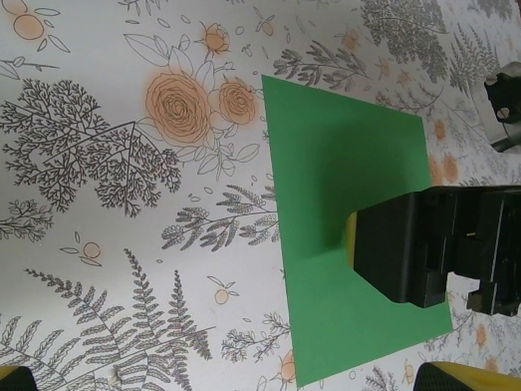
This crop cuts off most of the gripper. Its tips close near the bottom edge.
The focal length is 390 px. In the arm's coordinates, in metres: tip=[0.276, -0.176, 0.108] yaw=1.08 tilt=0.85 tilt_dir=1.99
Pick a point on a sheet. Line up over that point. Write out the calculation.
Sheet: at (332, 180)
Going straight down, the gripper lands at: (101, 351)
Error right in the image ≈ 0.158 m
Error up in the image ≈ 0.107 m
Image right, in the arm's axes = (cos(yaw), sin(yaw)) = (cos(1.08), sin(1.08)) = (0.471, 0.882)
Image up, in the arm's axes = (-sin(yaw), cos(yaw)) = (-0.882, 0.471)
Move = error right × image right + error up × image up = 0.158 × (0.471, 0.882) + 0.107 × (-0.882, 0.471) = (-0.020, 0.190) m
Goal = tip + move = (0.276, -0.176) + (-0.020, 0.190) = (0.256, 0.014) m
Length of the move = √((-0.020)² + 0.190²) = 0.191 m
Already lined up (within 0.02 m)? 0.191 ≥ 0.02, so no
